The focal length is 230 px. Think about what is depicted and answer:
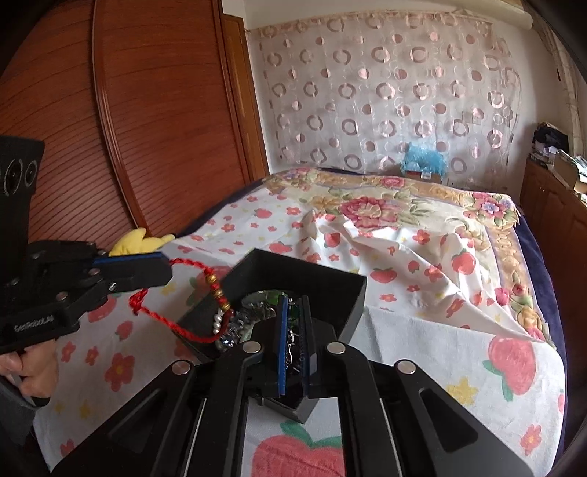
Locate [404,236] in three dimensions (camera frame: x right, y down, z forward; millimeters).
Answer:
(395, -40, 732)

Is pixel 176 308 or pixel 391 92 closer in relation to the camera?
pixel 176 308

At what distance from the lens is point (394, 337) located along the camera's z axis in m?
0.191

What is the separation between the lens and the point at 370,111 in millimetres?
1517

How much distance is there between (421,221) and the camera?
2.680 ft

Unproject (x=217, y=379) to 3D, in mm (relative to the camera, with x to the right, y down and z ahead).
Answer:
(-24, 42, 61)

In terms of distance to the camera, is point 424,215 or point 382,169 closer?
point 424,215

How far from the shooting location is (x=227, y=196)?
1138 mm

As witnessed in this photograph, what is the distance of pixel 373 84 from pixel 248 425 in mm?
2000

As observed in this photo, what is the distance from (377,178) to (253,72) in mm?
1656

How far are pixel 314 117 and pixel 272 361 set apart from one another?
6.833 ft

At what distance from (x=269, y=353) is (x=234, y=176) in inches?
48.83

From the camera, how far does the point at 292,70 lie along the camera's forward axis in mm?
1554

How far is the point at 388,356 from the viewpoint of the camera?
6.94 inches

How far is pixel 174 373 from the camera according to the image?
0.060 metres

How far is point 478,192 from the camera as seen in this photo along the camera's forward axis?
87.4 cm

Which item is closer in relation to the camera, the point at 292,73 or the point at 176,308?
the point at 176,308

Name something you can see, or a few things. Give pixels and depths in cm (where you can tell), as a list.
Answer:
- wooden panel (147, 128): 67.3 cm
- green-bead chain (294, 315)
- open black box (310, 267): 21.2 cm
- yellow plush toy (141, 242): 55.6 cm
- red cord bracelet (164, 322)
